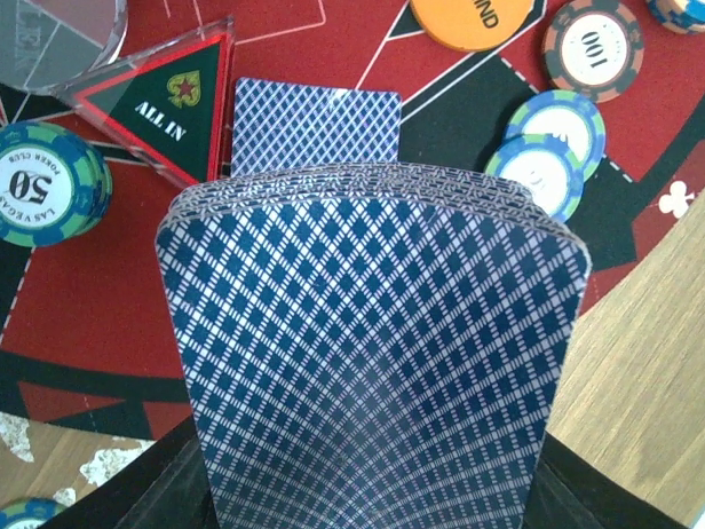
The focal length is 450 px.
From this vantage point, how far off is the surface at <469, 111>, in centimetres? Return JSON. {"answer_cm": 17.5}
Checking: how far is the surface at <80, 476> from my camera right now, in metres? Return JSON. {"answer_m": 0.178}
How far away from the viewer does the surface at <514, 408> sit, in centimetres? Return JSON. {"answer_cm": 6.5}
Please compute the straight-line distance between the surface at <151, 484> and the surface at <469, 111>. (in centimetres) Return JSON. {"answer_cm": 16.3}
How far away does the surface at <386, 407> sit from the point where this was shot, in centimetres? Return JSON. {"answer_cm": 7.1}
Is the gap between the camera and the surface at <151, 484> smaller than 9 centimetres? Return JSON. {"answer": true}
